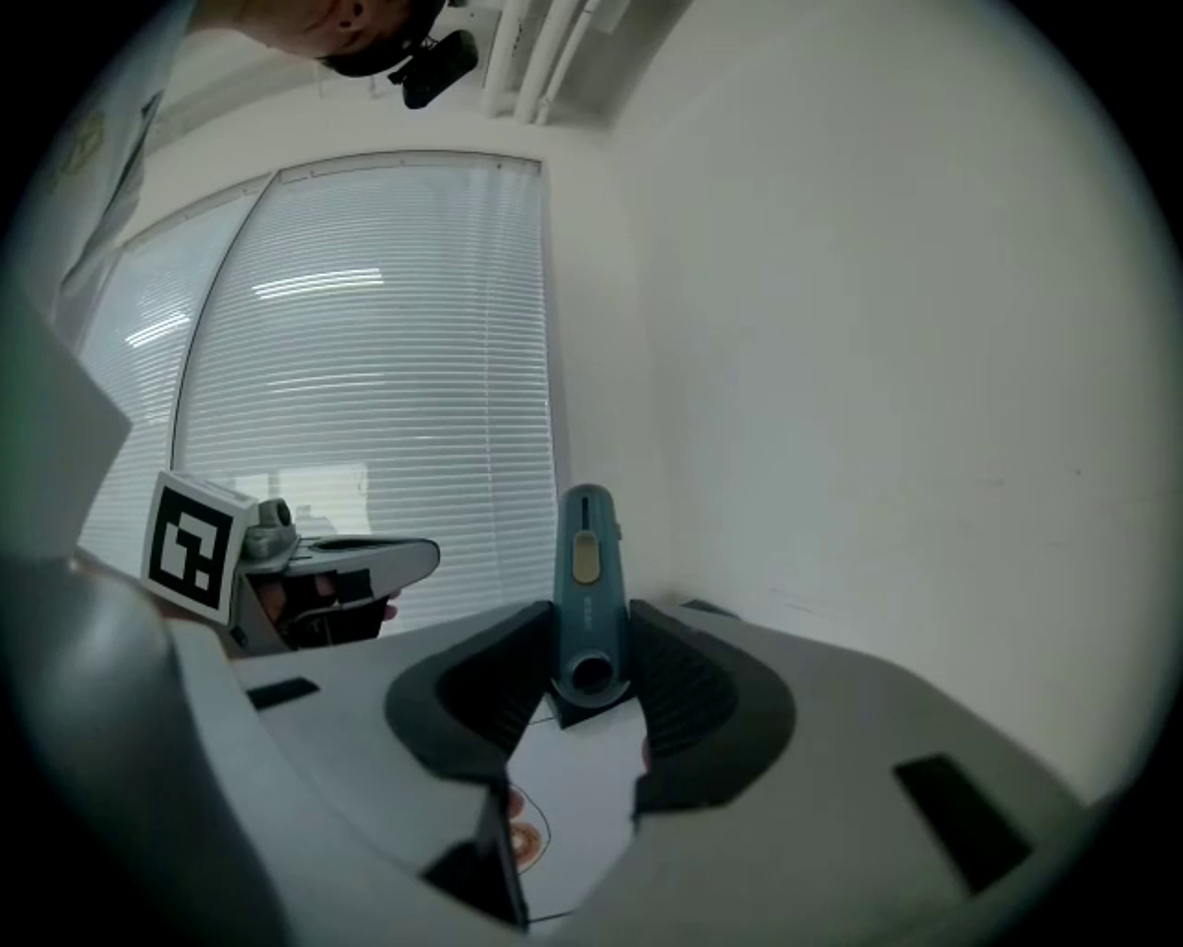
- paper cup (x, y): Not in view
